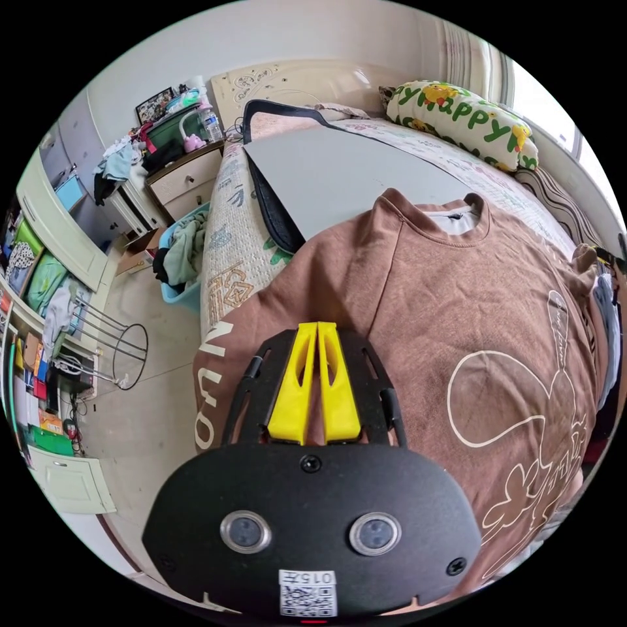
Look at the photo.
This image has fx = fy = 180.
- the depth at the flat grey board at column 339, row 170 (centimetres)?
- 31.8 cm.
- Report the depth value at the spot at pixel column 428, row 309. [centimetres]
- 15.0 cm.
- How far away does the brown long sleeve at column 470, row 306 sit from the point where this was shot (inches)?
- 5.9 in.
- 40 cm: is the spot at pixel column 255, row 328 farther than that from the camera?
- Nope.
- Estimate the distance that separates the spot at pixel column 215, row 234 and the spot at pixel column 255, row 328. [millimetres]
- 242 mm.
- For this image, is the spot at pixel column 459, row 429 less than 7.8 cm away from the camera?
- Nope.
